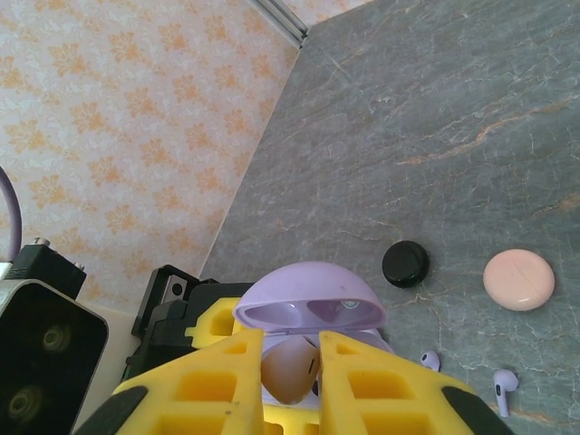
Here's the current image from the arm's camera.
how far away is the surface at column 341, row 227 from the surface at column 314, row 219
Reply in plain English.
Best guess: 5.6cm.

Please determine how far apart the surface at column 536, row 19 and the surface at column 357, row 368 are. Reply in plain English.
It comes to 45.9cm.

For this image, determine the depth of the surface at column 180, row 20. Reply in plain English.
Looks like 68.1cm.

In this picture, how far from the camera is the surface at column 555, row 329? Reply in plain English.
Maybe 26.4cm.

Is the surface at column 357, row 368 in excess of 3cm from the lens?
Yes

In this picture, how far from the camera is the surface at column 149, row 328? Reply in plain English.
Its depth is about 14.7cm.

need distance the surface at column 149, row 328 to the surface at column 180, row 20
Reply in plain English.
Roughly 69.9cm in a straight line.

